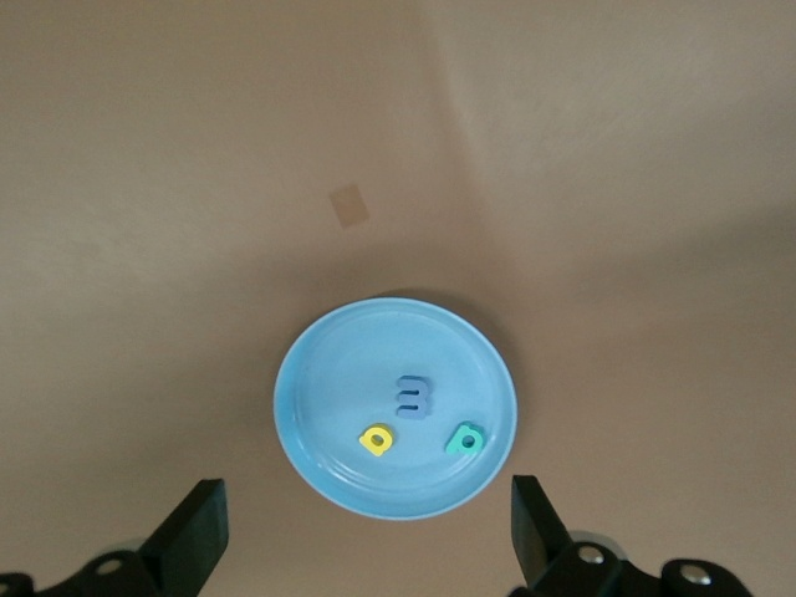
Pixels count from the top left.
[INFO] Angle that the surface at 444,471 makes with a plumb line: 70°
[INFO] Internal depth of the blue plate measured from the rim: 1.9 centimetres
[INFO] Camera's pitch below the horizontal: 75°
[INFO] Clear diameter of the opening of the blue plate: 18.9 centimetres
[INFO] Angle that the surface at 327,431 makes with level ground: 10°
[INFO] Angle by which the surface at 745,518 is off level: 0°
